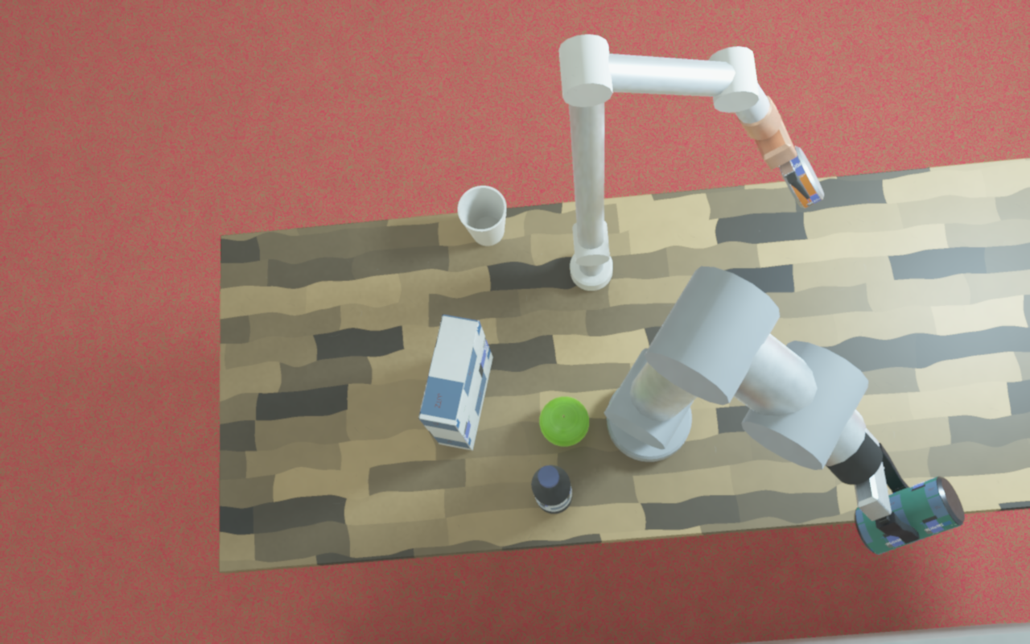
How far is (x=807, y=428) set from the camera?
122.7cm

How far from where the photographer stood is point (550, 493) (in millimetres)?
1611

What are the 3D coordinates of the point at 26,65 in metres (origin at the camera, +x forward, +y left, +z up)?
(2.892, 1.308, 0.686)

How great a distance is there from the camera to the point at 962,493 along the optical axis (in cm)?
173.6

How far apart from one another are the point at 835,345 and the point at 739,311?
28.82 inches

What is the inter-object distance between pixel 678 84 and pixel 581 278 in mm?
618

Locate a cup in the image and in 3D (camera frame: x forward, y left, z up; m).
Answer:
(484, 214), at (1.916, 0.055, 0.190)

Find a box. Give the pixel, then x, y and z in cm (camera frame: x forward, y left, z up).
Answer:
(456, 382), at (161.4, 8.7, -9.1)

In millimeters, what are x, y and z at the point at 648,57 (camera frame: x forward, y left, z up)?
(1251, -155, 306)

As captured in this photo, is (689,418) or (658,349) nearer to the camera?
(658,349)

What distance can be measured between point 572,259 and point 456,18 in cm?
122.5

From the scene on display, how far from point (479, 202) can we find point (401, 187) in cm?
88.0

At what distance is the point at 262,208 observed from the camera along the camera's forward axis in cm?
272.7

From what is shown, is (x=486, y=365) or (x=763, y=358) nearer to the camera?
(x=763, y=358)

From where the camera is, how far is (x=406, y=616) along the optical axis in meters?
2.423

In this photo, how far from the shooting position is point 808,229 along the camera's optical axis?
6.162ft

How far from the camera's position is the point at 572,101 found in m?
1.218

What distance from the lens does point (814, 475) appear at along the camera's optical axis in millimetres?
1761

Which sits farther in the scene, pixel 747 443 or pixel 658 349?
pixel 747 443
